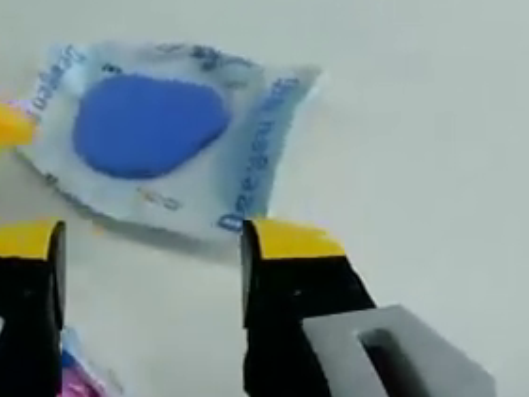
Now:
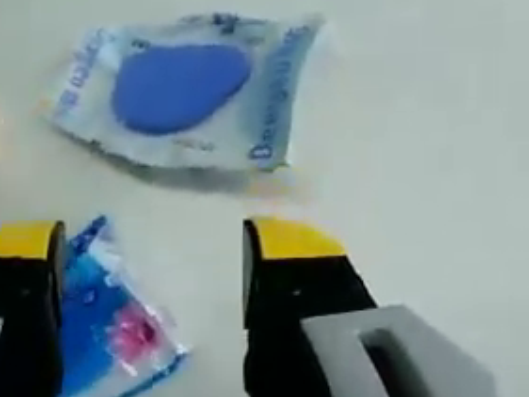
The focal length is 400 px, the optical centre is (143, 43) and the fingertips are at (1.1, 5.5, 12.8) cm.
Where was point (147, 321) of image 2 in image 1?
[92, 385]
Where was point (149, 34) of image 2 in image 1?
[122, 60]
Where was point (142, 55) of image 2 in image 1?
[111, 81]
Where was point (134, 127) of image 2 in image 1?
[95, 166]
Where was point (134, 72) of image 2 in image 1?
[100, 101]
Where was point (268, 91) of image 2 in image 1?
[247, 150]
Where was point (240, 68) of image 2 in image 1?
[217, 116]
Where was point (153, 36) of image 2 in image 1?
[126, 63]
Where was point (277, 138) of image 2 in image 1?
[254, 208]
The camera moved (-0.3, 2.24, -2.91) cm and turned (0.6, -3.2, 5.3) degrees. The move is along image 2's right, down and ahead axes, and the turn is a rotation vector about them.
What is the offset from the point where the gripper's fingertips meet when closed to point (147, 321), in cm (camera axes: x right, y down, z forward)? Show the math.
Match in image 1: (92, 385)
Lens distortion: too large to triangulate
Depth ≈ 15.8 cm
Right of the camera ≈ 0.2 cm
Down from the camera ≈ 13.4 cm
Offset = (right, down, depth) − fingertips = (0.2, 13.4, 15.8) − (1.1, 5.5, 12.8) = (-0.9, 7.9, 3.0) cm
Between the fingers? no
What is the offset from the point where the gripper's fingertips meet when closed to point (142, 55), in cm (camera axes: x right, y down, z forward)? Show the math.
Match in image 1: (111, 81)
Lens distortion: small
Corrected for the turn = (111, 81) rotated by (-0.6, 3.2, -5.3) degrees = (137, 87)
Disparity in y = 87 − 55 = 32 px
Pixels from centre = 87 − 43 = 44 px
Depth = (focal length × move down − pixels from centre × move ahead) ÷ disparity = (400 × 2.24 − 44 × (-2.91)) ÷ 32 = (896 − (-128.04)) ÷ 32 = 1024.04 ÷ 32 = 32.0 cm
Right of the camera = (x − centre x) × depth ÷ focal length = (142 − 143) × 32.0 ÷ 400 = -0.1 cm
Down from the camera = (y − centre y) × depth ÷ focal length = (55 − 43) × 32.0 ÷ 400 = 1.0 cm
Offset = (right, down, depth) − fingertips = (-0.1, 1.0, 32.0) − (1.1, 5.5, 12.8) = (-1.2, -4.5, 19.2) cm
Between the fingers? no
